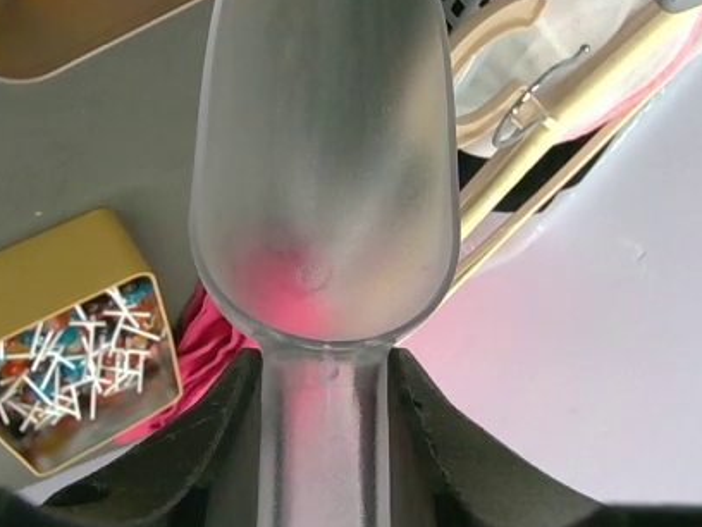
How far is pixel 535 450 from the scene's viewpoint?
0.602 metres

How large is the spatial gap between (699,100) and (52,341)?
456mm

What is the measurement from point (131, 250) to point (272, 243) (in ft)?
0.839

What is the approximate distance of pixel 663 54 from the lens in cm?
37.2

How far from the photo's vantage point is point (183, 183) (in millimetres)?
400

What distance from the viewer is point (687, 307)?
49.4cm

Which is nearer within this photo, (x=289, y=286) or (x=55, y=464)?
(x=289, y=286)

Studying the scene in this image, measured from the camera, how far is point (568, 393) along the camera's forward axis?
22.49 inches

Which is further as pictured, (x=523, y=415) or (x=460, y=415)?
(x=523, y=415)

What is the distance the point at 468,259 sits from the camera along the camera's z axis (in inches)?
18.37

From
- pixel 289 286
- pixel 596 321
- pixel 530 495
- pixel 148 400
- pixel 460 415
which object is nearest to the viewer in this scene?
pixel 530 495

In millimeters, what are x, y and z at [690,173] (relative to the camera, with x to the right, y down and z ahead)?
(242, -64, 479)

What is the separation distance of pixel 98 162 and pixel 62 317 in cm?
10.5

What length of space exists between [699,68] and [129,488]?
49.7 centimetres

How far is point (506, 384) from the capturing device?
0.616 metres

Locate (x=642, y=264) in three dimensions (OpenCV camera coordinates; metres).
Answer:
(0.222, 0.001, 0.514)

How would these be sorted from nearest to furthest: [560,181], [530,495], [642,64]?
[530,495]
[642,64]
[560,181]

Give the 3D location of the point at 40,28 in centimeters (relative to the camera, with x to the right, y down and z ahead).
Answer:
(-12.0, -9.0, 25.8)

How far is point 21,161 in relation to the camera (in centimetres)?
31.6

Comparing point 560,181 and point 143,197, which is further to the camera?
point 560,181

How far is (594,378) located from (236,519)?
0.511 metres

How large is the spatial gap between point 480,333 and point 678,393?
7.07 inches

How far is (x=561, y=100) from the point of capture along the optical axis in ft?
1.093
